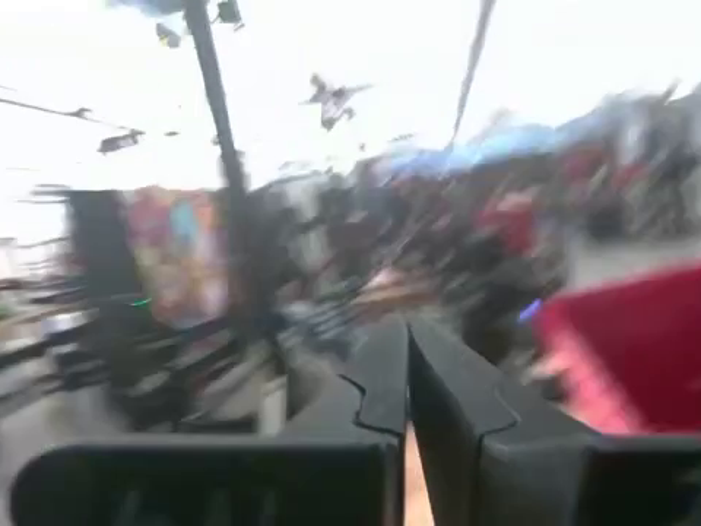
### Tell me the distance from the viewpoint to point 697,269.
0.546 m.

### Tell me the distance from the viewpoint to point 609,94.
4.167 m.

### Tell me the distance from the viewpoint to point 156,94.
3.800 m.

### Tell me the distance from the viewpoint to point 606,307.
0.576 m.

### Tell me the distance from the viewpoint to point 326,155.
4.016 m.

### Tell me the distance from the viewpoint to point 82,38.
3.628 m.

